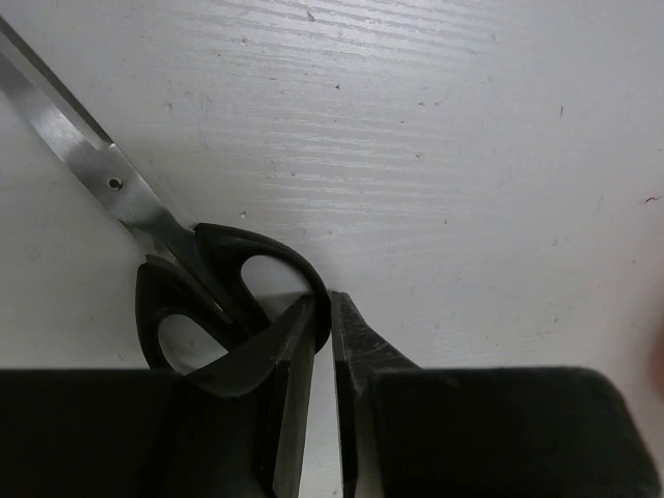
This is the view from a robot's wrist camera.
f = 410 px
The distance from the camera to point (55, 87) is 4 in.
The distance from the camera to point (449, 20) is 4 in.
Of the two, point (473, 269) and point (194, 150), the one nearest the camera is point (194, 150).
The depth of point (572, 82) is 5 in.
Measured in 3D, the distance from point (473, 269) to point (350, 242) is 2 in.
